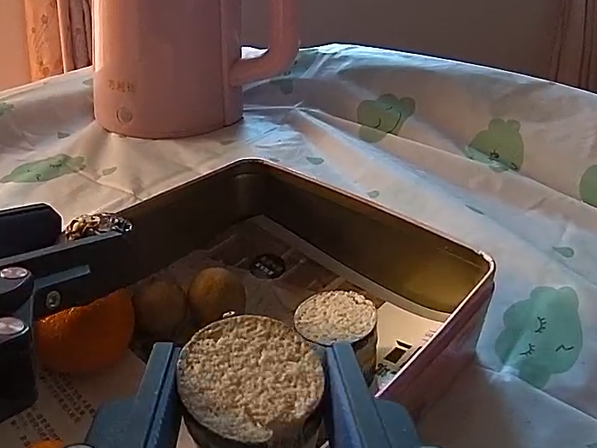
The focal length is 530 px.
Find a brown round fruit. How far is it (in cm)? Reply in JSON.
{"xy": [215, 294], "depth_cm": 22.3}
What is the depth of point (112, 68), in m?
0.422
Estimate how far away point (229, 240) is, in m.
0.290
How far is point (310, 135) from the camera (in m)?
0.410
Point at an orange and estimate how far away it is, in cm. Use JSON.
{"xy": [78, 340], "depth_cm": 19.1}
